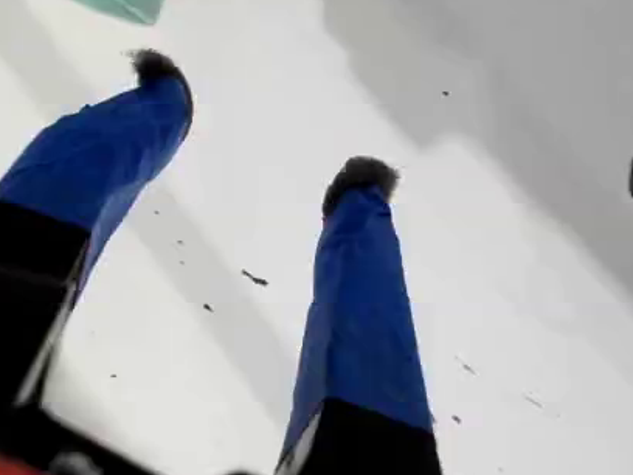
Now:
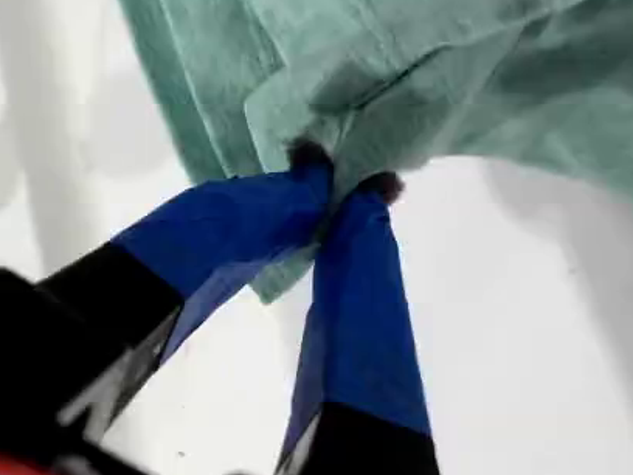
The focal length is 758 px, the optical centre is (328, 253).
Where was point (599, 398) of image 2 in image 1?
[376, 101]
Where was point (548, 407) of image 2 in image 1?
[346, 143]
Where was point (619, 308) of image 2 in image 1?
out of view
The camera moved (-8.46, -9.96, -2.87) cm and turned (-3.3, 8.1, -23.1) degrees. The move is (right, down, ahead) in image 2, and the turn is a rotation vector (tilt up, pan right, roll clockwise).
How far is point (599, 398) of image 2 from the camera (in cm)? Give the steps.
In image 1: (376, 101)
Lens distortion: small
With the camera's turn undone = (376, 101) rotated by (3.3, -8.1, 23.1) degrees = (337, 67)
Disparity in y = 67 - 398 = -331 px
Pixels from centre = 67 - 253 = -186 px
Depth = (focal length * move down - pixels from centre * move ahead) / disparity = (758 * (-9.96) - (-186) * (-2.87)) / (-331) = (-7549.68 - 533.82) / (-331) = -8083.5 / (-331) = 24.4 cm
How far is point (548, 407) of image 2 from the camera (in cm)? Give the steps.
In image 1: (346, 143)
Lens distortion: small
With the camera's turn undone = (346, 143) rotated by (3.3, -8.1, 23.1) degrees = (292, 93)
Disparity in y = 93 - 407 = -314 px
Pixels from centre = 93 - 253 = -160 px
Depth = (focal length * move down - pixels from centre * move ahead) / disparity = (758 * (-9.96) - (-160) * (-2.87)) / (-314) = (-7549.68 - 459.2) / (-314) = -8008.88 / (-314) = 25.5 cm
